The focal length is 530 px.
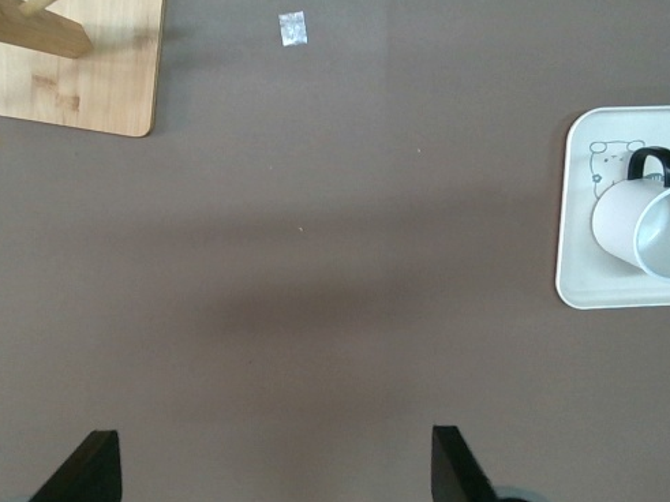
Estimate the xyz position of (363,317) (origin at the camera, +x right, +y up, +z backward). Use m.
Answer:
(0.031, -0.073, -0.592)

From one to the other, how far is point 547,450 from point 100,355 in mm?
541

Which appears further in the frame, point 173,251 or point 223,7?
point 173,251

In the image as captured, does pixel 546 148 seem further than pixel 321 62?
Yes

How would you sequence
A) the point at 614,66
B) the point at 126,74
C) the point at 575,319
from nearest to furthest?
the point at 126,74, the point at 614,66, the point at 575,319

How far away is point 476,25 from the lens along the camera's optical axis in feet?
1.716

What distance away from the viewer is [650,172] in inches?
22.69

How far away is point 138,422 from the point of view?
1.976 ft

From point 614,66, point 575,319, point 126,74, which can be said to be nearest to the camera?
point 126,74

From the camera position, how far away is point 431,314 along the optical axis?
0.598 m

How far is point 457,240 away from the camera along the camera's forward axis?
57.9 centimetres

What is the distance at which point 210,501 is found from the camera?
0.637 m

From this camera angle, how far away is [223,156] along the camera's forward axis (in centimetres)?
53.4

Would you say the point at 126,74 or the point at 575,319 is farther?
the point at 575,319

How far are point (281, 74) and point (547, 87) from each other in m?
0.272

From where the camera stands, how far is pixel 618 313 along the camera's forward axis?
618 mm

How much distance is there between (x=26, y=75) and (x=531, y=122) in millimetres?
505

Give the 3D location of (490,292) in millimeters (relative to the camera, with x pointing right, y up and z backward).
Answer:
(173, -46, -597)

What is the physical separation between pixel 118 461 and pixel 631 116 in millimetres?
587

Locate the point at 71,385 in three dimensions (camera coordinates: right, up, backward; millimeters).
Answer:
(-297, -152, -584)

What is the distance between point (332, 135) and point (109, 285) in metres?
0.286

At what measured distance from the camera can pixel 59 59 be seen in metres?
0.487

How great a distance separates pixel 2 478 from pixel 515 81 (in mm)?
728
